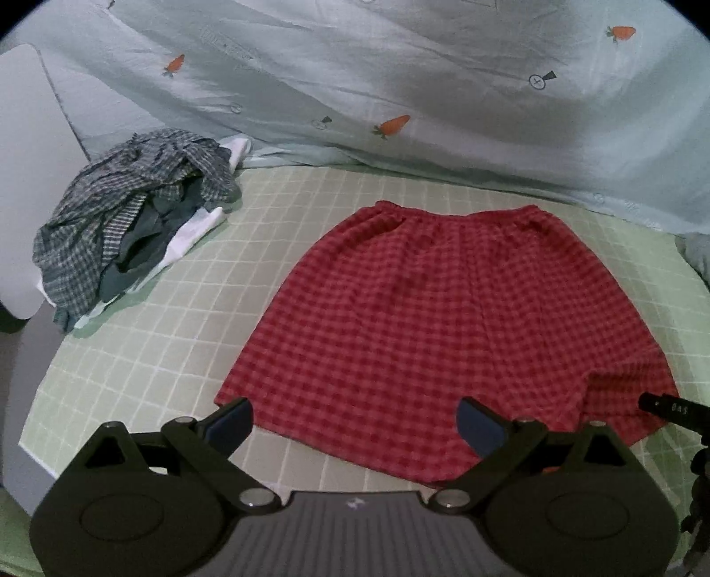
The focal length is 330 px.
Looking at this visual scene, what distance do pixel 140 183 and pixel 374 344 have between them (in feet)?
1.480

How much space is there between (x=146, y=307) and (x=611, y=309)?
0.658 metres

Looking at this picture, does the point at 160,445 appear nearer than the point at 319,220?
Yes

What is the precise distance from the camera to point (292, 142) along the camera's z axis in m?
0.606

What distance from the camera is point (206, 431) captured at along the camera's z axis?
9.1 centimetres

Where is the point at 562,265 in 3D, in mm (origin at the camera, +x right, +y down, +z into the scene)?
(307, -72, 403)

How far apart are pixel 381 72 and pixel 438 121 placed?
0.415ft

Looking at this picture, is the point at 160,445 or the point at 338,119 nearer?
the point at 160,445

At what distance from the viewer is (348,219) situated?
1.517ft

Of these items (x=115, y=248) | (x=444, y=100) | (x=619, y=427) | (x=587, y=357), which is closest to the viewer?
(x=619, y=427)

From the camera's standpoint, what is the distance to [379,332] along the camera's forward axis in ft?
1.164

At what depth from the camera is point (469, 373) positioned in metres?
0.313

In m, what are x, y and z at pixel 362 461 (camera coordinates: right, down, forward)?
(0.008, 0.129, 0.266)

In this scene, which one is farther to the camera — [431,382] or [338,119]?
[338,119]

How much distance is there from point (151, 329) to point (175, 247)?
15.7 centimetres

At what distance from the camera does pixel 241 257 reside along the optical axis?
45.7cm

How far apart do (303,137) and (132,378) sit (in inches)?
20.76

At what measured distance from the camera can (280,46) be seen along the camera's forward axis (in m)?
0.394

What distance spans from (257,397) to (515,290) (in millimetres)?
328

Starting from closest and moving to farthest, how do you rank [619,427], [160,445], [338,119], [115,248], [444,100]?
[160,445] < [619,427] < [115,248] < [444,100] < [338,119]

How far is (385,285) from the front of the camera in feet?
1.277

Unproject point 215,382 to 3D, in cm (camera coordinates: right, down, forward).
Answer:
(-15.1, 7.5, 33.0)

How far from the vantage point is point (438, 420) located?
286 millimetres
